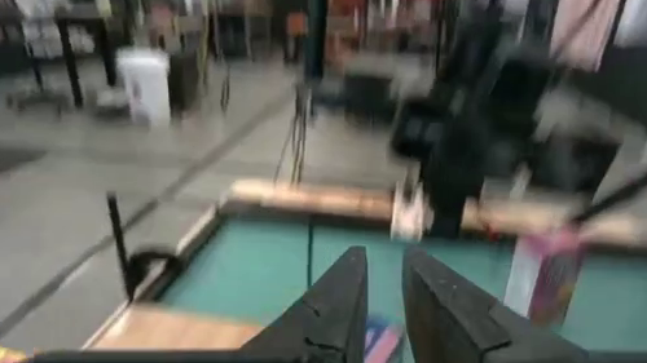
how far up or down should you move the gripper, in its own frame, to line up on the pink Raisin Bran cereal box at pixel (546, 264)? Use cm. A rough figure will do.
18cm down

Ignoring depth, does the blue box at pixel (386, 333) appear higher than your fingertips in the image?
No

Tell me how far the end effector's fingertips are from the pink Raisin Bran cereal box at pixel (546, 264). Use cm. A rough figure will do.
Roughly 41cm

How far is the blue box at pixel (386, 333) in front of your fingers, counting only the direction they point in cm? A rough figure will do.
Roughly 17cm

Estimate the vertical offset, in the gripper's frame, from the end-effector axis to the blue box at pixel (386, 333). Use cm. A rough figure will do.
16cm down

